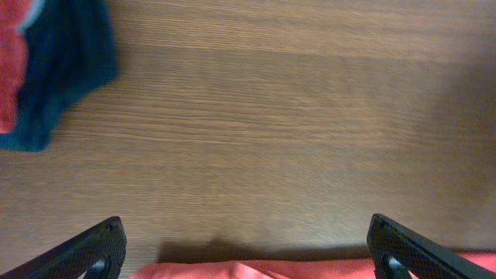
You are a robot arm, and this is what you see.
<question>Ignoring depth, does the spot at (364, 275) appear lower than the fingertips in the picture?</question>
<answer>yes</answer>
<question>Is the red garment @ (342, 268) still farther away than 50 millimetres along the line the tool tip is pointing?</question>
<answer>yes</answer>
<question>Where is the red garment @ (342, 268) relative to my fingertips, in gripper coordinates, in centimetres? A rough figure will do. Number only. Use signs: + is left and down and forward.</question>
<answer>-9, 15, 9</answer>
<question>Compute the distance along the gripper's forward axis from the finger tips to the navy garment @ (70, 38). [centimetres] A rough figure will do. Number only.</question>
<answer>20</answer>
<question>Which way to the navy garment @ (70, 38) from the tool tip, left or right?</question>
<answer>left</answer>
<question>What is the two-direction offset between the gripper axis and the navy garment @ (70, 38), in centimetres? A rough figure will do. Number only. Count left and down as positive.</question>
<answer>18, -5</answer>
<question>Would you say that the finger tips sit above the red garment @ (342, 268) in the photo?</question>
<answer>yes</answer>
